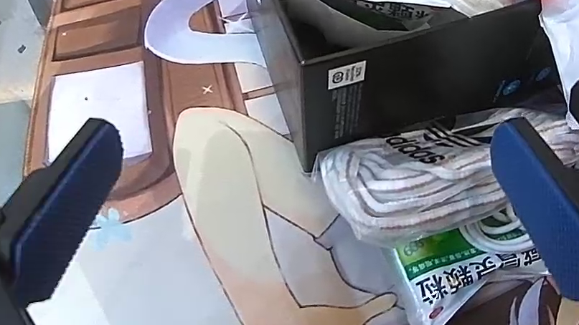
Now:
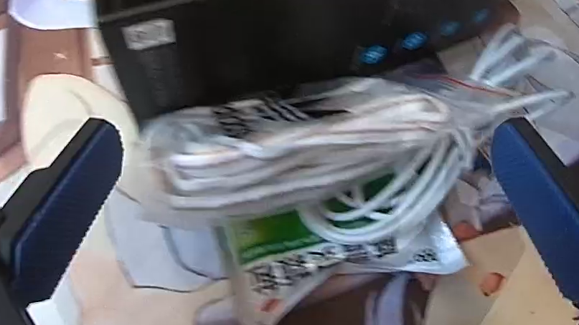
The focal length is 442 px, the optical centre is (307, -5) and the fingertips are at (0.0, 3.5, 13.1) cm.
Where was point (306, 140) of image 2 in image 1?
[484, 162]
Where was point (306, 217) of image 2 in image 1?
[467, 233]
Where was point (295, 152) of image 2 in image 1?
[476, 172]
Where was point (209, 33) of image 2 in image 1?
[384, 71]
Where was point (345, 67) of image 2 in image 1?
[489, 99]
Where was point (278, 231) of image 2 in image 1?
[442, 246]
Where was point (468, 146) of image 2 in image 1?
out of view
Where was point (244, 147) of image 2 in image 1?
[435, 171]
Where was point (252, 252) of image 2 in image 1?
[420, 266]
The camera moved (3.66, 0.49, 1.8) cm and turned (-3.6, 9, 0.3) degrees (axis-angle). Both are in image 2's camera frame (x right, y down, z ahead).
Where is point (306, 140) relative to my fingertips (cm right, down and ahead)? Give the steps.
Match in image 1: (484, 162)
Lens distortion: too large to triangulate
Depth by eye: about 11.6 cm
Right of the camera: about 0.0 cm
Down from the camera: about 4.0 cm
Offset = (right, down, depth) - fingertips = (0.0, 4.0, 11.6) - (0.0, 3.5, 13.1) = (0.0, 0.5, -1.5) cm
Would closing now pinch that exact spot? yes
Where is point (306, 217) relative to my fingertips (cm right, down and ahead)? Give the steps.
Match in image 1: (467, 233)
Lens distortion: too large to triangulate
Depth by eye: about 13.1 cm
Right of the camera: about 0.0 cm
Down from the camera: about 7.3 cm
Offset = (right, down, depth) - fingertips = (0.0, 7.3, 13.1) - (0.0, 3.5, 13.1) = (0.0, 3.8, 0.0) cm
Would closing now pinch that exact spot? no
